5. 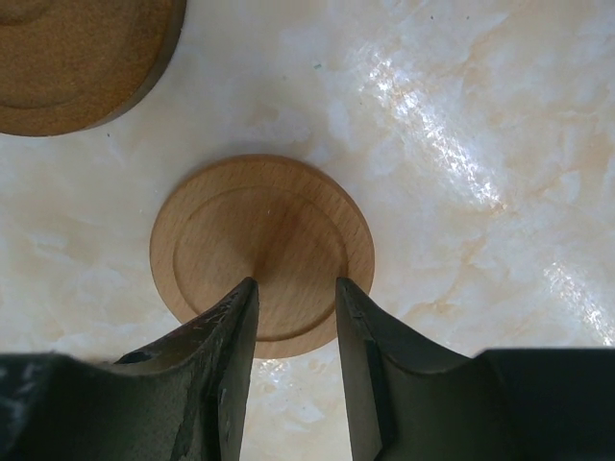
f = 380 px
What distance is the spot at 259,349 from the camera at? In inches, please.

6.6

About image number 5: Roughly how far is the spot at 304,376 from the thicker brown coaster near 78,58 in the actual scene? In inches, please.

6.2

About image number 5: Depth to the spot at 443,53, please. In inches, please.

5.0

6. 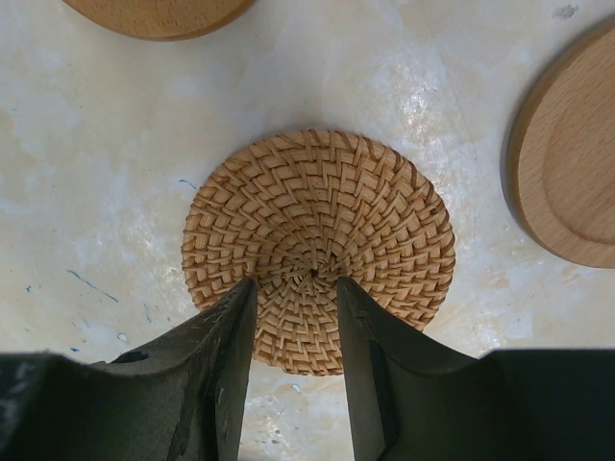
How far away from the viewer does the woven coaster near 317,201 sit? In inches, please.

5.5

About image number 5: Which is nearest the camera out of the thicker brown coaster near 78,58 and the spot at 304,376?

thicker brown coaster near 78,58

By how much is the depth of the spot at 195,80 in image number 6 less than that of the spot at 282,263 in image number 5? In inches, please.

0.9

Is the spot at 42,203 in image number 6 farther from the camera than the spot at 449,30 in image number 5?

yep

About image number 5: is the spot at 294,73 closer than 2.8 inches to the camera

nope

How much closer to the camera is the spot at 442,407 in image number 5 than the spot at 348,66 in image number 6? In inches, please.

3.0

